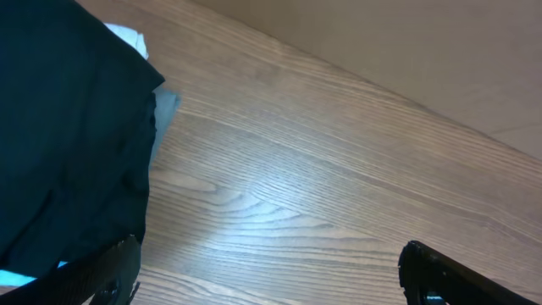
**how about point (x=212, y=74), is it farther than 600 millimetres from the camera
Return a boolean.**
false

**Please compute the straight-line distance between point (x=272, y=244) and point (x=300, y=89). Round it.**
Looks like 24 centimetres.

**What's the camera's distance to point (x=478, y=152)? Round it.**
Depth: 53 centimetres.

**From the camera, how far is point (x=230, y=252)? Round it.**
Point (x=230, y=252) sits about 38 centimetres away.

